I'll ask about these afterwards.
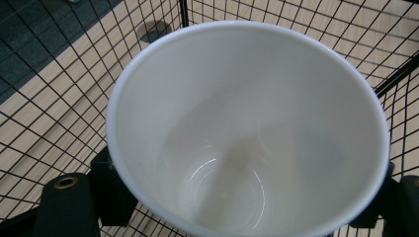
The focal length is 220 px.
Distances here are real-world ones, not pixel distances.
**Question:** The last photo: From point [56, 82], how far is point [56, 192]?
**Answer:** Around 25.4 cm

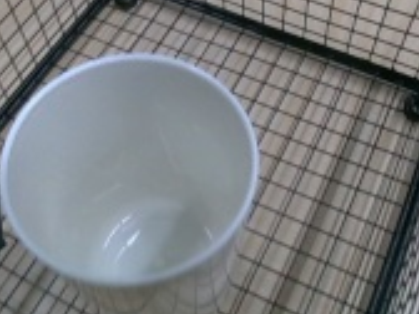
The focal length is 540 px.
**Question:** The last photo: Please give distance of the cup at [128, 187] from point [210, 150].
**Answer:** Around 5.7 cm

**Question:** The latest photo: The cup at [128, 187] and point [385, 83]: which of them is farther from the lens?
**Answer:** Point [385, 83]

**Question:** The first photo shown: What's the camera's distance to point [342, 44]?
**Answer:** Around 30.0 cm

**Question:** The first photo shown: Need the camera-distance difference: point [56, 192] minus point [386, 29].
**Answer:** Around -26.0 cm

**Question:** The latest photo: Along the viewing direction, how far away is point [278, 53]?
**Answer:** Around 30.2 cm

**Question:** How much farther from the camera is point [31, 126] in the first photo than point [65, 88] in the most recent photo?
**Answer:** 6.1 cm

